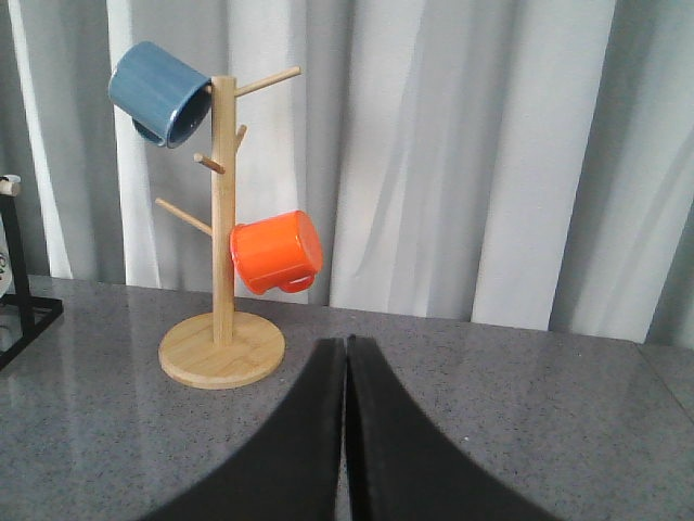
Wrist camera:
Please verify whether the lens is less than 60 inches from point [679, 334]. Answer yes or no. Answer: Yes.
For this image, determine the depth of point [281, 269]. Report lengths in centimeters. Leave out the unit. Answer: 50.6
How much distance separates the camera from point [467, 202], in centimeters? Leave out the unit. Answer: 64.4
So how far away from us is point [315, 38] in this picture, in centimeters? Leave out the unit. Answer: 57.2
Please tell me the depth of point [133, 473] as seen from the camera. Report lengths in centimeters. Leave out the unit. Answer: 42.8
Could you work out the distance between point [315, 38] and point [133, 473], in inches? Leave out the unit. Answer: 17.6
